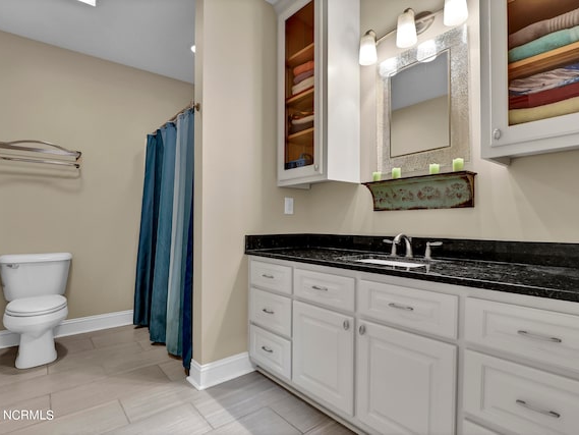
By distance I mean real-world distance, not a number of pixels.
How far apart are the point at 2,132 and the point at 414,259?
3.21 metres

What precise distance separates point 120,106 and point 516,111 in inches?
125

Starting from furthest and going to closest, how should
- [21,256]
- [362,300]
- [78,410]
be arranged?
1. [21,256]
2. [78,410]
3. [362,300]

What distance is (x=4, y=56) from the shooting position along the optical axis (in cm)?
252

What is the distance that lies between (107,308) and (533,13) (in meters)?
3.59

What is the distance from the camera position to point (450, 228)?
172 cm

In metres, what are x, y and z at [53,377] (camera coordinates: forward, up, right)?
(2.04, -1.04, -1.53)

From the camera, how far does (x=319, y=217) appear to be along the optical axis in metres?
2.43

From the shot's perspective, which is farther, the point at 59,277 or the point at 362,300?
the point at 59,277

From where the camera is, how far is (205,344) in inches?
77.6

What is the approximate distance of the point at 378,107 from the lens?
2022 mm

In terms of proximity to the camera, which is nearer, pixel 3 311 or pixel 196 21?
pixel 196 21

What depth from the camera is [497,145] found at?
131 cm

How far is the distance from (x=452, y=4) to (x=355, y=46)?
65cm

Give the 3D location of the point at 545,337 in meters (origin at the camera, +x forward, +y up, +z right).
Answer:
(0.92, -0.35, 0.75)

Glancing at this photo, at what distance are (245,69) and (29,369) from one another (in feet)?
8.29

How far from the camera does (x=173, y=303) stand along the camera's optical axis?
2343mm

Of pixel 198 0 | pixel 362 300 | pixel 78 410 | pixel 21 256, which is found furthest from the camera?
pixel 21 256

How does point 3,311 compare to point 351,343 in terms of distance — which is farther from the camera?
point 3,311

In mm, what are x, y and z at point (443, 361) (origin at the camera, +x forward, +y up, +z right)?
(1138, -515, 552)

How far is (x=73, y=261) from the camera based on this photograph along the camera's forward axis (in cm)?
280

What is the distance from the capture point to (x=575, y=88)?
117cm

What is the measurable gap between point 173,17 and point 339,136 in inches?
62.3
